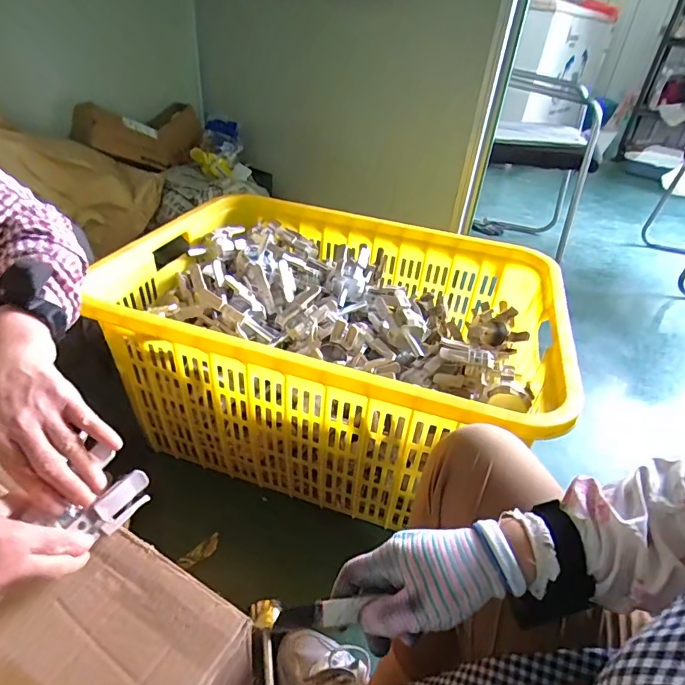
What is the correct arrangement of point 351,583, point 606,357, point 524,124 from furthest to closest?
point 524,124, point 606,357, point 351,583

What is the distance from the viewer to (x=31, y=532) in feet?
1.21

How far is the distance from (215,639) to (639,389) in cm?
129.1

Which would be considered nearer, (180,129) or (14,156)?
(14,156)

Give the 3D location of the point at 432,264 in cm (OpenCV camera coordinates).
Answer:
(21.3, -18.3, 106.1)

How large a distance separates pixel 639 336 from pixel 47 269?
1.55m

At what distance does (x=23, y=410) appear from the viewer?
401 millimetres

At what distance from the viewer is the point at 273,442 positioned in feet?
2.59

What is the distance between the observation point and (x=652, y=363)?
52.06 inches

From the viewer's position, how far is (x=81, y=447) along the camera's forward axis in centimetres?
42.0

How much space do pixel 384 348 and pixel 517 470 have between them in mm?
410

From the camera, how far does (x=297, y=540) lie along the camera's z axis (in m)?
0.85

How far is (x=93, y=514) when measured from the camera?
1.393 ft

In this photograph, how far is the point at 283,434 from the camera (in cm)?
76.4

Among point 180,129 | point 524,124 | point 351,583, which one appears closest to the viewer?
point 351,583

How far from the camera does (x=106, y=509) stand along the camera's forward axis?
16.88 inches

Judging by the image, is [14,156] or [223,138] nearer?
[14,156]

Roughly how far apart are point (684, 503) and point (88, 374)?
91.6 centimetres

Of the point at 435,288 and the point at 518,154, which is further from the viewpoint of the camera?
the point at 518,154

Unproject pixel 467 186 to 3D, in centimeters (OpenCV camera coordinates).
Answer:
(58.7, -73.1, 211.4)

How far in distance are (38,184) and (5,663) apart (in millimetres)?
1225

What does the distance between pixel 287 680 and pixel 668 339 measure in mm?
1458

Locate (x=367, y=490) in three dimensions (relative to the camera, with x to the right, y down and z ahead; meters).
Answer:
(0.044, 0.262, 0.796)
